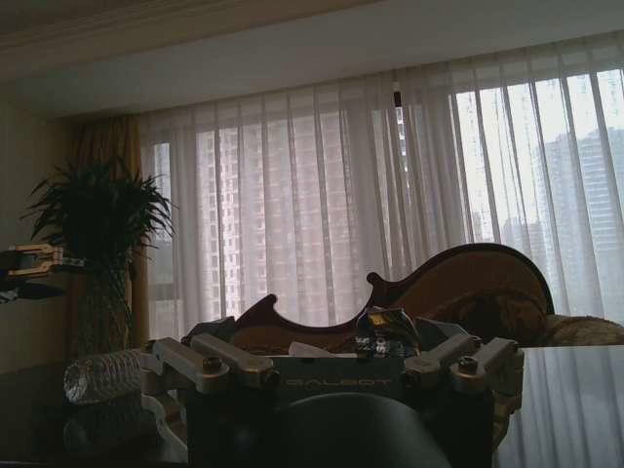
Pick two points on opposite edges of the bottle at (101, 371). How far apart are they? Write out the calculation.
Physical size ≈ 5.8 cm
Edge pixels: (99, 355), (106, 399)
Apparent size = √((106 - 99)² + (399 - 355)²) = 45 px
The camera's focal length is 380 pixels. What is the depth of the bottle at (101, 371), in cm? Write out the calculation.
Depth = focal length · physical size / apparent size = 380 · 5.8 / 45 = 49.0 cm
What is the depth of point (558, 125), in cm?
245.1
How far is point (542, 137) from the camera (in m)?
2.461
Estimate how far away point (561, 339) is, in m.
1.383
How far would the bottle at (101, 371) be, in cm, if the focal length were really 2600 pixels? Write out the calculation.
Depth = focal length · physical size / apparent size = 2600 · 5.8 / 45 = 335.1 cm
